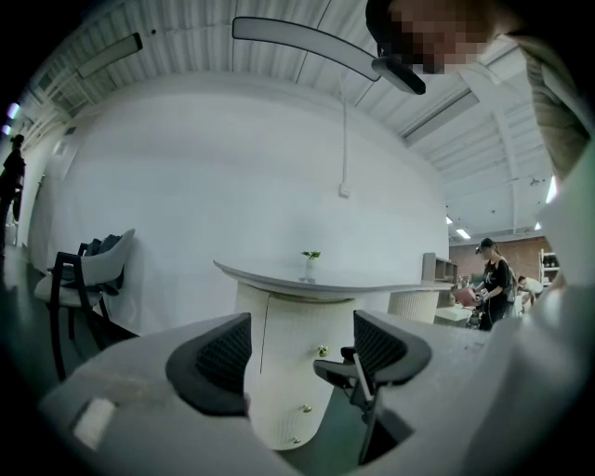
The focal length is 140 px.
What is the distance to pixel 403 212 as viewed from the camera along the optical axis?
1119 mm

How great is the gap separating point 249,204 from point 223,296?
1.695ft

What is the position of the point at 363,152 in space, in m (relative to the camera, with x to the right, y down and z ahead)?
(0.562, -0.791, 1.051)

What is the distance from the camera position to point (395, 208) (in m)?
1.089

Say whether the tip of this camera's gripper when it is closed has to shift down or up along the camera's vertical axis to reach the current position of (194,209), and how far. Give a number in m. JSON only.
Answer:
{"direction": "up", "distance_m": 0.229}

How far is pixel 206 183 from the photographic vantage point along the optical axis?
2.246 feet

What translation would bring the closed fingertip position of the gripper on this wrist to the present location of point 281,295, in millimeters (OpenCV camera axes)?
(-48, 59, 171)

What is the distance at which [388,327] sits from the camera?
74 millimetres

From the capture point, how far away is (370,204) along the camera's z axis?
0.998 metres

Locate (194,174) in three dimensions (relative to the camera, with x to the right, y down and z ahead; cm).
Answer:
(-62.0, -39.6, 66.5)

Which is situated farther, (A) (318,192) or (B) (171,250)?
(A) (318,192)

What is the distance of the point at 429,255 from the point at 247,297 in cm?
160.3

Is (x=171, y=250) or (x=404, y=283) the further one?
(x=404, y=283)

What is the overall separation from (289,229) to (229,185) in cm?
43.4

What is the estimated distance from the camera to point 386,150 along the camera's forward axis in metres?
1.161

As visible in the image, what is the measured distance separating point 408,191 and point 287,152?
1.251 meters

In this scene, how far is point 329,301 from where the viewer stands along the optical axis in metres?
0.290

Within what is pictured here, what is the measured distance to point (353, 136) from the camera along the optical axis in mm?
1042

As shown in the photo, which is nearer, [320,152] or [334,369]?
[334,369]

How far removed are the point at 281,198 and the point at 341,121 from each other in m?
1.006

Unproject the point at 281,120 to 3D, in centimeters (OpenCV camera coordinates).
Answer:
(-14.2, -90.8, 85.3)

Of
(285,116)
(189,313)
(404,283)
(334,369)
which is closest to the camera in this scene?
(334,369)

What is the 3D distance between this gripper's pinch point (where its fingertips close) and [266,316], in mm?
223

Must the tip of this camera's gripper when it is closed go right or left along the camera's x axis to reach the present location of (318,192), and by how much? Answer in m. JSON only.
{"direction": "right", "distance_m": 0.110}

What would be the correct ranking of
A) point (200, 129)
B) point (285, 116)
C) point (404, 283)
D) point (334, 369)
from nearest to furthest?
point (334, 369) → point (200, 129) → point (285, 116) → point (404, 283)

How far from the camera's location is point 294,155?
85.4 cm

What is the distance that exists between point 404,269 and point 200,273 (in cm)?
151.0
